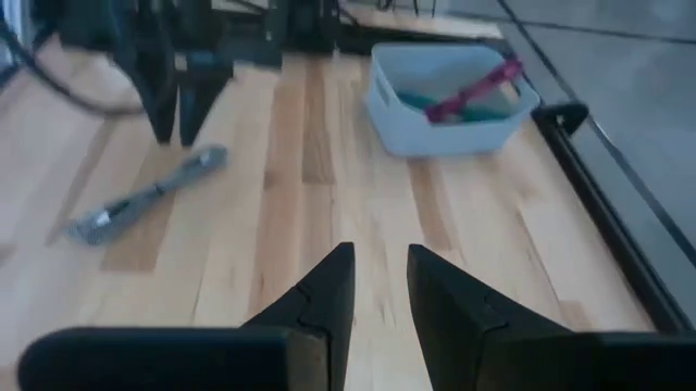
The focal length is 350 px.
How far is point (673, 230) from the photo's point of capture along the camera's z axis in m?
1.68

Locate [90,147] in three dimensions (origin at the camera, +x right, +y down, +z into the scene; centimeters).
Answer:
(-28.4, -5.6, 39.1)

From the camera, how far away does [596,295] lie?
0.37m

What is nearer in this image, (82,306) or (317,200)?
(82,306)

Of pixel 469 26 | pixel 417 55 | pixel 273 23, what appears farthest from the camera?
pixel 469 26

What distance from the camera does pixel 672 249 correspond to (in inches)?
63.82

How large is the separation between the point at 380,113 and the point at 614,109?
2.59 meters

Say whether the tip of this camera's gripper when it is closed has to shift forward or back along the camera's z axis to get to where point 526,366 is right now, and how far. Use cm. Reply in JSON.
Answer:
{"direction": "back", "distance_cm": 6.1}

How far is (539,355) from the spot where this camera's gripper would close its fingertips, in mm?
65

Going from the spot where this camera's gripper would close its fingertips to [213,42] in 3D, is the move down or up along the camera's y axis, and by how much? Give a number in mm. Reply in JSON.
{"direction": "up", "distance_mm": 150}

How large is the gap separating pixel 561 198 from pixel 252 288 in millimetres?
390

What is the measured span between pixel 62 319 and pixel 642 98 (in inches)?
128.36

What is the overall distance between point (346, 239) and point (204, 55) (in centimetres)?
21.2

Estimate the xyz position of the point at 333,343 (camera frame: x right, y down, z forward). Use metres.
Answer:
(-0.003, 0.026, 0.063)

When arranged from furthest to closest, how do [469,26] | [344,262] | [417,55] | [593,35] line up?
1. [593,35]
2. [469,26]
3. [417,55]
4. [344,262]

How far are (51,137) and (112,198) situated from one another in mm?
120

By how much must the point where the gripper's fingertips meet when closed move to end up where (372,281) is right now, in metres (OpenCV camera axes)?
(0.013, 0.062, 0.233)

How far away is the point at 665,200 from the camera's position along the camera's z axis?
182.7 centimetres

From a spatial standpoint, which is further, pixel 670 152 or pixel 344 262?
pixel 670 152

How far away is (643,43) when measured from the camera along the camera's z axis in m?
3.06

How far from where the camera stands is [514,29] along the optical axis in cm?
290.0

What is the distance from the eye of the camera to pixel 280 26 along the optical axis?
558 millimetres

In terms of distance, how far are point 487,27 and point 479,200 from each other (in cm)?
46.7

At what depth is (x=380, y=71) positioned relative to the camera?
17.31 inches

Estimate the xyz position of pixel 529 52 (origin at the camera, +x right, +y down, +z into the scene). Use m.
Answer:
(1.370, -1.097, 2.673)

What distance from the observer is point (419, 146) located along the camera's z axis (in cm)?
43.5
